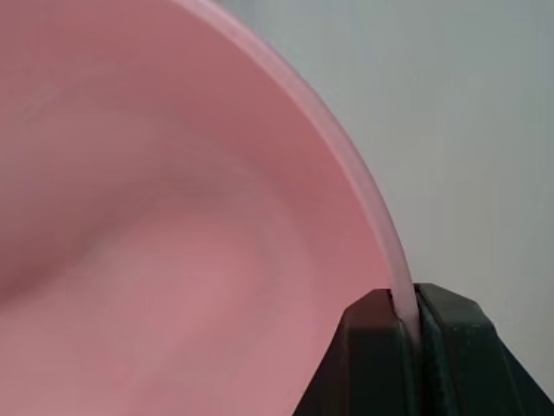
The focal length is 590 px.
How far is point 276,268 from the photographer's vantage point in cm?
12.9

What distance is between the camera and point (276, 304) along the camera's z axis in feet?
0.43

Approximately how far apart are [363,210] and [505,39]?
10.3 cm

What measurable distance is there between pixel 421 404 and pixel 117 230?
0.293 ft

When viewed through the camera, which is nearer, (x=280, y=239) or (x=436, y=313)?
(x=436, y=313)

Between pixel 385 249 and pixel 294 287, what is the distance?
0.149 ft

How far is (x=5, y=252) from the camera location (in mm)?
146

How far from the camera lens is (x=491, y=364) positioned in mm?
67

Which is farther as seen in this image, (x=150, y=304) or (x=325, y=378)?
(x=150, y=304)

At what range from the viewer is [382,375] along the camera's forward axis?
0.07 meters

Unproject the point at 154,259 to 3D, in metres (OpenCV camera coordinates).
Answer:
(-0.028, 0.012, 0.141)

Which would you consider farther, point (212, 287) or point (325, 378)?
point (212, 287)

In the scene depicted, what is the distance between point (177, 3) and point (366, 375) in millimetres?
55

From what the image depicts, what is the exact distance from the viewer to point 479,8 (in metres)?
0.17

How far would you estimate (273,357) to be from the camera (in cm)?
13.1

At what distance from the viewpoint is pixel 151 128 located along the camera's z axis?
126mm

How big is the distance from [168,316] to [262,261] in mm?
30

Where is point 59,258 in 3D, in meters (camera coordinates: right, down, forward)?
(-0.051, 0.012, 0.146)

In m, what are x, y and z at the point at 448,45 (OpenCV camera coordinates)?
(0.050, -0.047, 0.169)

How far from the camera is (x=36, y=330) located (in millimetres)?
151

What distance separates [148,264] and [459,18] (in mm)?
111
